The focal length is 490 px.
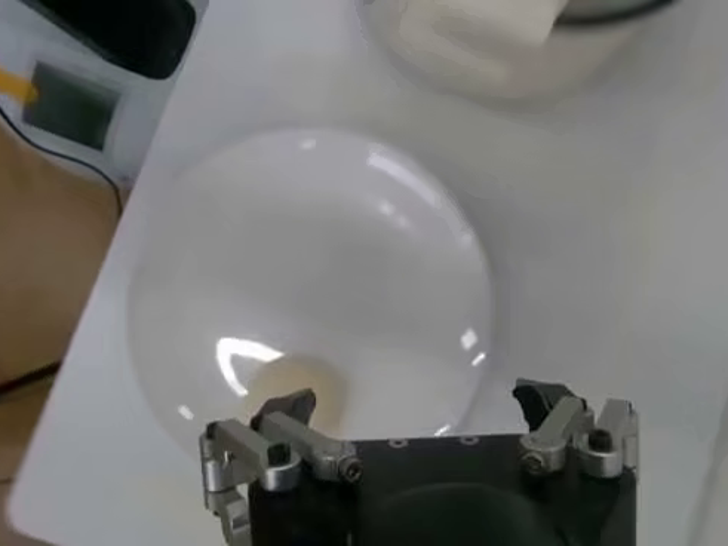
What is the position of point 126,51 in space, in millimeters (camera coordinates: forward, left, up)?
(900, 424, 396)

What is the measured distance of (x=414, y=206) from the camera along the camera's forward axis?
43.8 cm

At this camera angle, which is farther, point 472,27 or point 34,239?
point 34,239

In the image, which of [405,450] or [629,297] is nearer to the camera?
[405,450]

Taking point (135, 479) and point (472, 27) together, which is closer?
point (472, 27)

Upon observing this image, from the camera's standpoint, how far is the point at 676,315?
1.496 feet

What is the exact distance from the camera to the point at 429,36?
331 millimetres

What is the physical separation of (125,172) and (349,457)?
3.137 feet

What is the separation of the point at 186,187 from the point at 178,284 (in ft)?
0.271

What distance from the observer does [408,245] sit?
0.443 metres

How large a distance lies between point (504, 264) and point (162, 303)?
0.308 meters

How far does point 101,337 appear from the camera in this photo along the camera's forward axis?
0.433 metres

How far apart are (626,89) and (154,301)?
0.486 meters

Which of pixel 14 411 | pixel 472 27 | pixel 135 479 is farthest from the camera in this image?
pixel 14 411

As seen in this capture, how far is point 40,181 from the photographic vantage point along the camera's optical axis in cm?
115.9

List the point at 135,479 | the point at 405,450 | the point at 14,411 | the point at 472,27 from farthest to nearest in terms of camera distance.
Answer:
1. the point at 14,411
2. the point at 135,479
3. the point at 472,27
4. the point at 405,450

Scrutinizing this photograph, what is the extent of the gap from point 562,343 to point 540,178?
15.8cm

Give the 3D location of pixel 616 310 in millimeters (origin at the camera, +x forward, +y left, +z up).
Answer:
(454, -242, -36)

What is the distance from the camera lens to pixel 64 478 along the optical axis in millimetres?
426

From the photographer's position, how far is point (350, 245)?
44.4 centimetres

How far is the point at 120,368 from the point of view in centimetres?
43.3

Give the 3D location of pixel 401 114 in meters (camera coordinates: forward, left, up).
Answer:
(0.460, -0.035, 0.148)

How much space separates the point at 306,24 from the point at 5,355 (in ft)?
3.606
